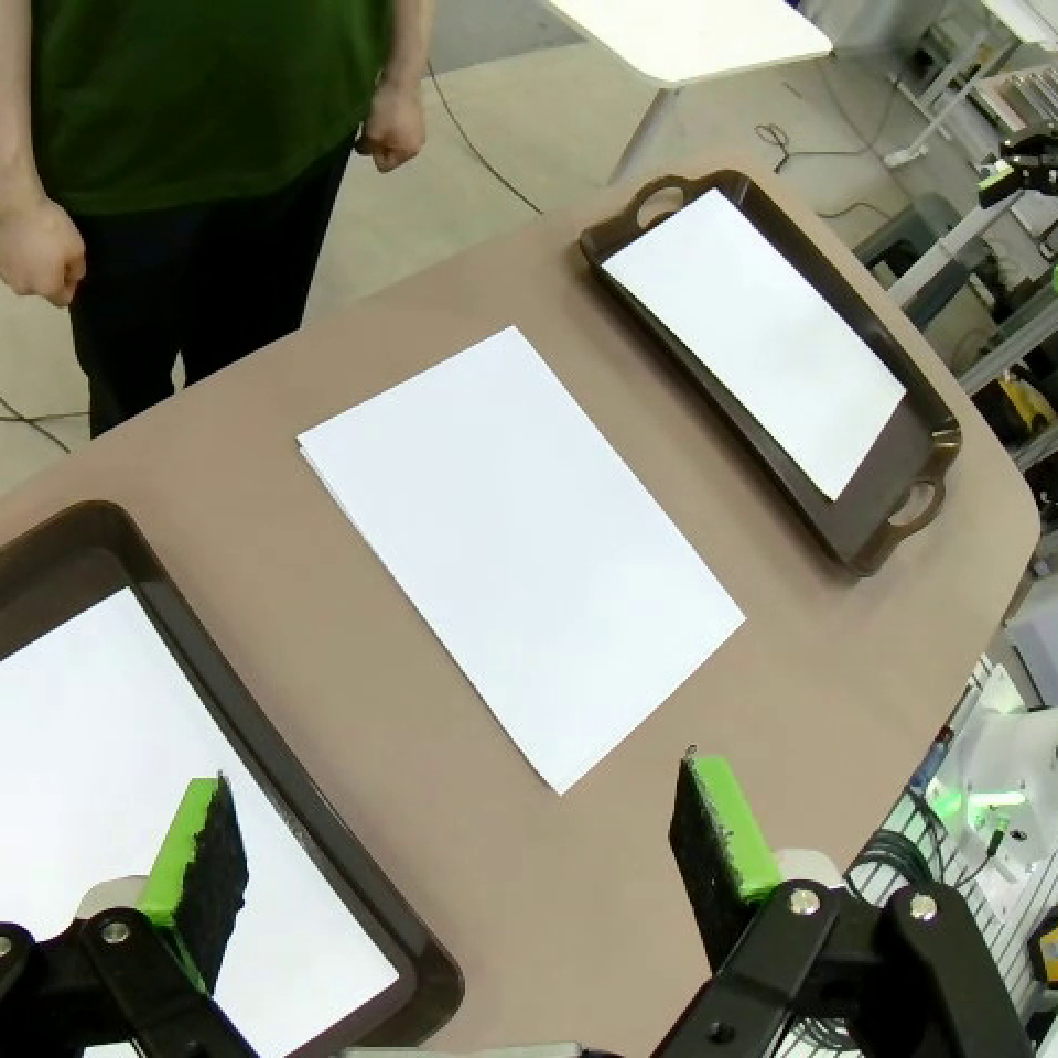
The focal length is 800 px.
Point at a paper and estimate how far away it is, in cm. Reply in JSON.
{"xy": [536, 556], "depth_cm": 56.3}
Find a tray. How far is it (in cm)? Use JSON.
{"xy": [893, 494], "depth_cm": 66.5}
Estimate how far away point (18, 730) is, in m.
0.438
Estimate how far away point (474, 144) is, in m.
1.975
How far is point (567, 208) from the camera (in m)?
0.700
